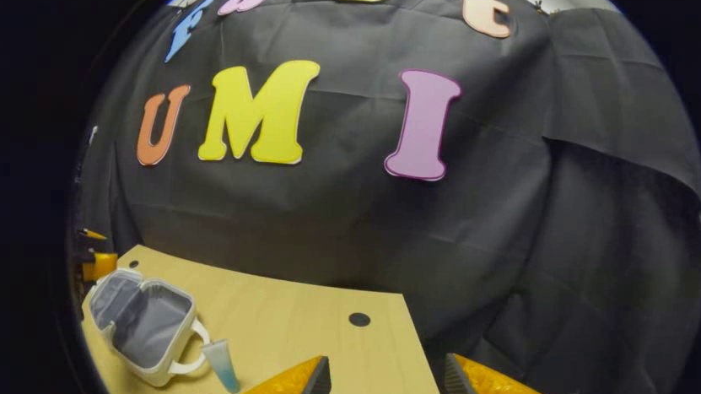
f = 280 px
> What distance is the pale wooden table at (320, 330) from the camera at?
approximately 22.5 inches
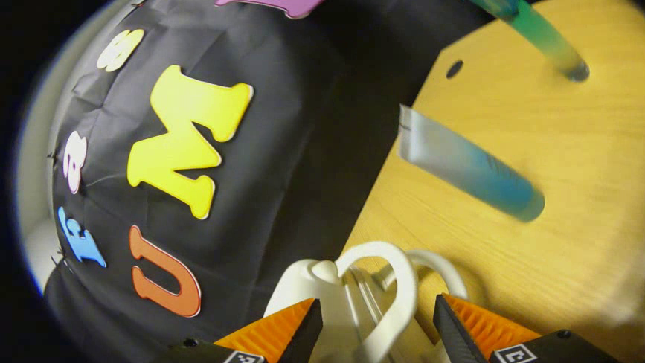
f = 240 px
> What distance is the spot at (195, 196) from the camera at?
approximately 20.2 inches
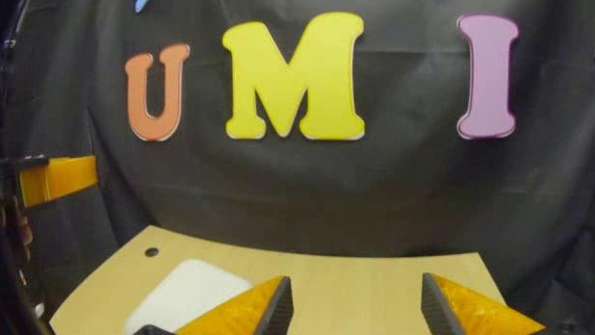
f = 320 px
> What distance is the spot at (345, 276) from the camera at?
approximately 29.4 inches
